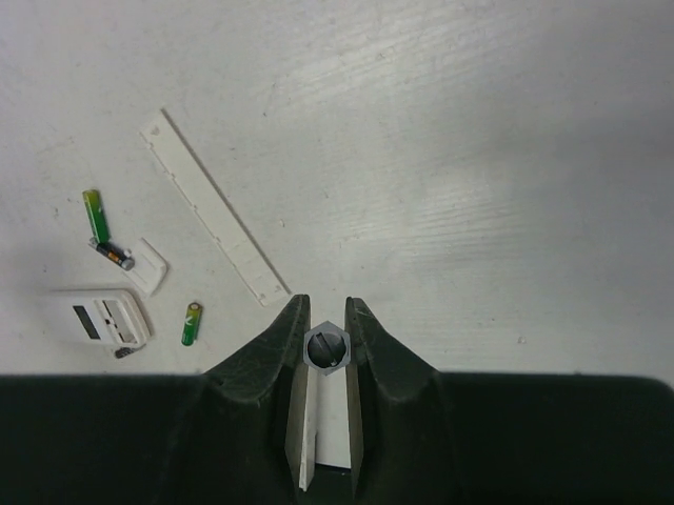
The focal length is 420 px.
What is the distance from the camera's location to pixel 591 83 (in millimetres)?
175

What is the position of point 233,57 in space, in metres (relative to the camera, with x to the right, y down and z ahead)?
(-0.058, -0.110, 0.234)

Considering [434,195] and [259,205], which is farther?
[259,205]

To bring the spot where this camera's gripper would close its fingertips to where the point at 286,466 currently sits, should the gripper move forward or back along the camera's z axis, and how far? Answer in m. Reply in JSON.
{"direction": "back", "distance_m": 0.080}

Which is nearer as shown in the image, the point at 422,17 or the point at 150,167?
the point at 422,17

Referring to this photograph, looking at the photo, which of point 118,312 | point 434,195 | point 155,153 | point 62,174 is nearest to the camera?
point 434,195

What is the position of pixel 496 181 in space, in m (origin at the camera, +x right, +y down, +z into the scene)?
(0.081, -0.035, 0.207)

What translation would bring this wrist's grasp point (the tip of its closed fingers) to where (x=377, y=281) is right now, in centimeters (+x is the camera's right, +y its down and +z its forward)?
(3.0, 0.0, 11.0)

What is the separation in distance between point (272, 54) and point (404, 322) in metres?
0.176

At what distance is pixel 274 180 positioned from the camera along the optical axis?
0.257 metres

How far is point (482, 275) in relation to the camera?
23.0cm

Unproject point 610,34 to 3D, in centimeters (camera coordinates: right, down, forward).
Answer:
(11.2, -8.8, 16.6)

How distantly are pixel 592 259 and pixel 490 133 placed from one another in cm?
8.1

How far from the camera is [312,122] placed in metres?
0.232

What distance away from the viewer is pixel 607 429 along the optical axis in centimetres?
3.1

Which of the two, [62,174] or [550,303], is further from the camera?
[62,174]

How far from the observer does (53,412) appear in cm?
3.2

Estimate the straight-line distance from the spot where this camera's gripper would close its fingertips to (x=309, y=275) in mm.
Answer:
129

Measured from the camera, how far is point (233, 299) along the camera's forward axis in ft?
1.037

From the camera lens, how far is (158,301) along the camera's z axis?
0.352 metres

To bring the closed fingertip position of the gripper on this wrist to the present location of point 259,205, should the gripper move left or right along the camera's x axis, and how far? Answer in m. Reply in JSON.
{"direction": "left", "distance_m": 0.046}

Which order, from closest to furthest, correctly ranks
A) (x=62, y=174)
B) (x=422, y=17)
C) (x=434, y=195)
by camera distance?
1. (x=422, y=17)
2. (x=434, y=195)
3. (x=62, y=174)

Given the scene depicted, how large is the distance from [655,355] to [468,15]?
194mm

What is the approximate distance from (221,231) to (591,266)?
0.225 meters

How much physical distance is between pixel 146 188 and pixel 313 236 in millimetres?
135

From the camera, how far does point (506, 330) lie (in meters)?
0.239

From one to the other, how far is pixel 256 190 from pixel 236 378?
0.204 m
